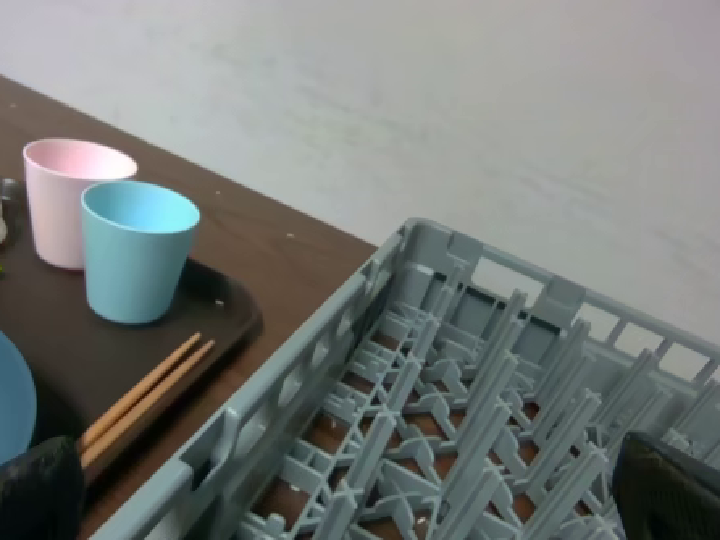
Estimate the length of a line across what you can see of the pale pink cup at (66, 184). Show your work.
Actual size ≈ 9.0 cm
Edges: (34, 243), (89, 143)
Size in pixels = √((89 - 34)² + (243 - 143)²) = 114 px
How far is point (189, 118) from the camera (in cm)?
67.1
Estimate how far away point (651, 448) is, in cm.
7.8
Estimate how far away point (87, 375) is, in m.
0.33
